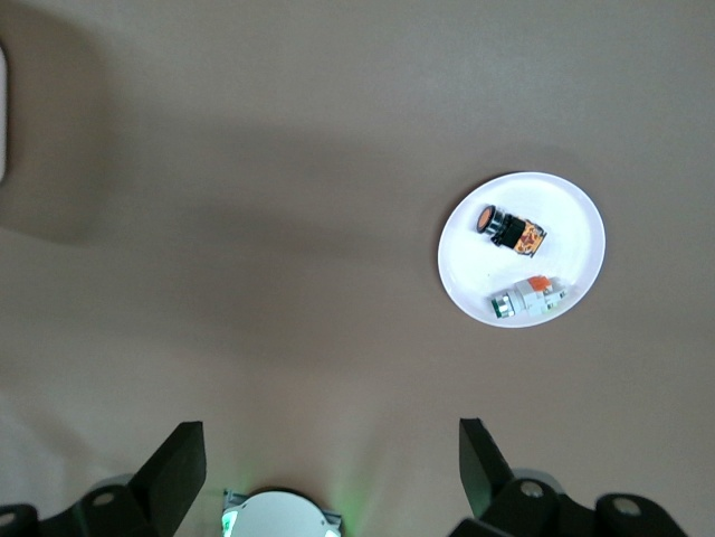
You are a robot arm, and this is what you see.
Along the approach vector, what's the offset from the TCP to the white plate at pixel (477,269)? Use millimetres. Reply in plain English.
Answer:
Roughly 350 mm ahead of the tips.
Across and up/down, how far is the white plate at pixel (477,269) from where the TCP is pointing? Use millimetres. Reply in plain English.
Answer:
Go 153 mm right and 21 mm up.
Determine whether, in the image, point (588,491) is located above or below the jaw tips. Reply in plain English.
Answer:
Point (588,491) appears below the jaw tips in the image.
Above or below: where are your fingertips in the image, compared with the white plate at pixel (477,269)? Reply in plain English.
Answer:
The fingertips appear below the white plate at pixel (477,269) in the image.
